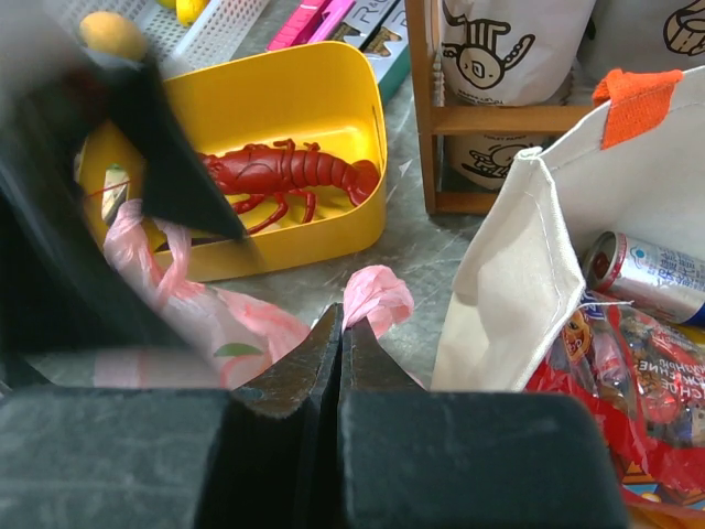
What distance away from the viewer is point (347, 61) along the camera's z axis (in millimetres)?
445

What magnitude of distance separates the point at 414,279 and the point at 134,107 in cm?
31.5

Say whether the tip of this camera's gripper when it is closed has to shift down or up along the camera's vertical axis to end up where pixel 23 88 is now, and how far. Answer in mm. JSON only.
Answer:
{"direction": "up", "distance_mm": 75}

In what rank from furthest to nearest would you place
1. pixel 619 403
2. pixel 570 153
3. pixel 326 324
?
pixel 619 403
pixel 570 153
pixel 326 324

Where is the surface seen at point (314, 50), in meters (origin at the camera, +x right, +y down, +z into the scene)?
(-0.047, -0.218, 0.444)

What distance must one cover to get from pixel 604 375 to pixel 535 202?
123 millimetres

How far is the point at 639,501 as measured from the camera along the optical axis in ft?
0.757

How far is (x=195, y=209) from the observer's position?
0.242 metres

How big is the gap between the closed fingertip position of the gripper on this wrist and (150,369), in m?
0.092

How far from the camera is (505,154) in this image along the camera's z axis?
0.397m

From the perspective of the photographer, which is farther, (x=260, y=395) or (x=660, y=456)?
(x=660, y=456)

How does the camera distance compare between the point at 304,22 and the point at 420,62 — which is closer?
the point at 420,62

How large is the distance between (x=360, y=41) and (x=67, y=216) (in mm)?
490

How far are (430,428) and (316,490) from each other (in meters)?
0.042

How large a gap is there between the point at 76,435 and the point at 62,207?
0.124 m

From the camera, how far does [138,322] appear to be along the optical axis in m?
0.161

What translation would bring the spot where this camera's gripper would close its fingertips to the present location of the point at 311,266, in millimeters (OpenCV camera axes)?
(-50, -14, 336)

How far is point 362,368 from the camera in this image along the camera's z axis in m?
0.090

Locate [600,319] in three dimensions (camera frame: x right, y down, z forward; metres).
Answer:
(0.152, 0.036, 0.271)

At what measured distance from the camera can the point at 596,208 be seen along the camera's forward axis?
11.57 inches

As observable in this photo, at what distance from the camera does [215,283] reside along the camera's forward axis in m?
0.499

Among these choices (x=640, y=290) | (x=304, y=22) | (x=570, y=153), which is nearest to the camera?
(x=570, y=153)

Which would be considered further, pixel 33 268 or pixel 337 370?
pixel 33 268

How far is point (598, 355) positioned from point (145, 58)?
11.87 inches

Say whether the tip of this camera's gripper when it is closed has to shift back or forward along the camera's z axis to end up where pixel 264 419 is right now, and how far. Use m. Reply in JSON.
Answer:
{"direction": "back", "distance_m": 0.106}

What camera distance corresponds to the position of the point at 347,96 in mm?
488

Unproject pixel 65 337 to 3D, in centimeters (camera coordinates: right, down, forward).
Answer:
(-10.8, 2.8, 15.8)
